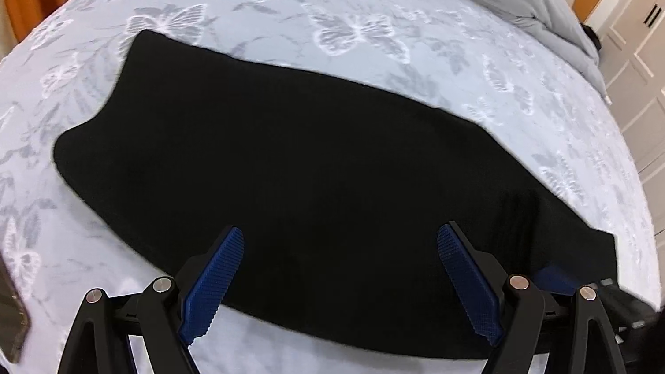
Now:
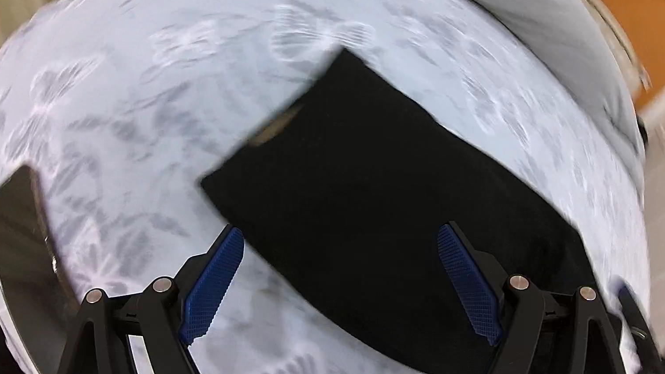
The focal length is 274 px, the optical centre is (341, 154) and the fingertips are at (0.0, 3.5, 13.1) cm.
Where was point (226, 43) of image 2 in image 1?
[84, 65]
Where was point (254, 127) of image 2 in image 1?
[92, 117]
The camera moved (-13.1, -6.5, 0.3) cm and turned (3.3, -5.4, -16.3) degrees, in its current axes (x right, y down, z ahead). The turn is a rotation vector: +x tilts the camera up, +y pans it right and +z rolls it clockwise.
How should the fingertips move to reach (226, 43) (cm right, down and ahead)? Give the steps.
In image 1: (84, 65)
Lens distortion: too large to triangulate
Depth by eye: about 22.8 cm
Right of the camera: about -11.0 cm
Down from the camera: about -10.5 cm
Offset = (right, down, depth) - fingertips = (-11.0, -10.5, 22.8) - (0.0, 3.5, 13.1) = (-11.0, -14.0, 9.7) cm
Would the fingertips close on that exact spot? no
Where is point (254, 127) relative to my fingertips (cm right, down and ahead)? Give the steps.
In image 1: (92, 117)
Lens distortion: too large to triangulate
Depth by eye: about 19.6 cm
Right of the camera: about -6.5 cm
Down from the camera: about -2.0 cm
Offset = (right, down, depth) - fingertips = (-6.5, -2.0, 19.6) - (0.0, 3.5, 13.1) = (-6.5, -5.5, 6.5) cm
Would the fingertips close on that exact spot? no
